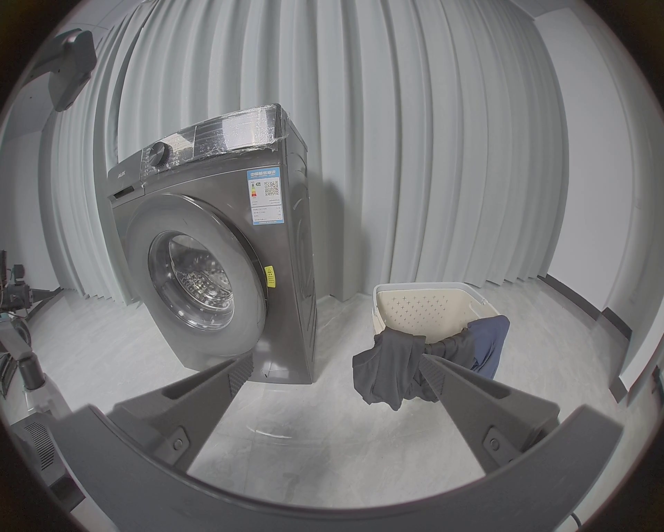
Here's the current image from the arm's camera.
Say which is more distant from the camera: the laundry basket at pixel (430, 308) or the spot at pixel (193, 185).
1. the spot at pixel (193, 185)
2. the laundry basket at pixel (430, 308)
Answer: 2
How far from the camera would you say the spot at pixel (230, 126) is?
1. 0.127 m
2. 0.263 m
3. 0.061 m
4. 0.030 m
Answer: 2
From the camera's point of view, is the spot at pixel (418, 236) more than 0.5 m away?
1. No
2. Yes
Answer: 2
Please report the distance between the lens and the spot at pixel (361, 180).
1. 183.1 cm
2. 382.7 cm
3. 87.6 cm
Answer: 3
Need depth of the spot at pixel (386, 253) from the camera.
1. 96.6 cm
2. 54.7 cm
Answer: 1
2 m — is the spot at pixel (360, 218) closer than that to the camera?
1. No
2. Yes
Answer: 2
